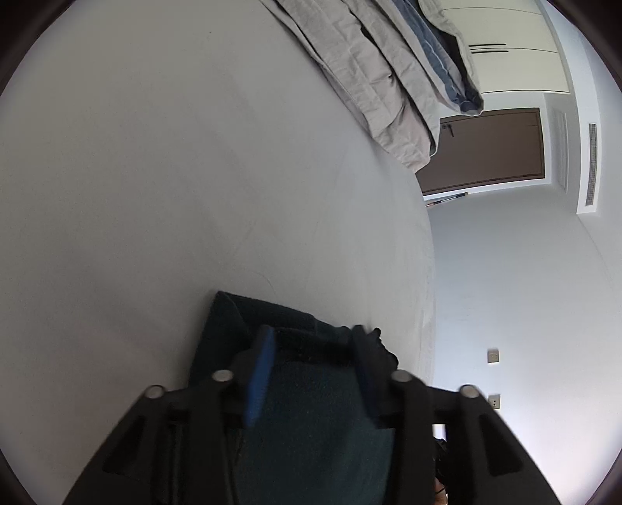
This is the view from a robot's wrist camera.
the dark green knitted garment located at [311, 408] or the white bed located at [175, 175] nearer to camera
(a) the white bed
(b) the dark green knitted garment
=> a
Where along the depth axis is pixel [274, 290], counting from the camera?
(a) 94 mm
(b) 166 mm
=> b
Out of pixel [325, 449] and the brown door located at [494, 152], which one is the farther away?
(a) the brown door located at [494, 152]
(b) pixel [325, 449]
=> a
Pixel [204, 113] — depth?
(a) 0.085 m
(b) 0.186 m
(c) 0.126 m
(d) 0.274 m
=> c
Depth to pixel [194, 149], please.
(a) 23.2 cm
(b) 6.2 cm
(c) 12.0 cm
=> c
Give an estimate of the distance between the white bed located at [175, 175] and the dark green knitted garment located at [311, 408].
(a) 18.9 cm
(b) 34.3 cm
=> a
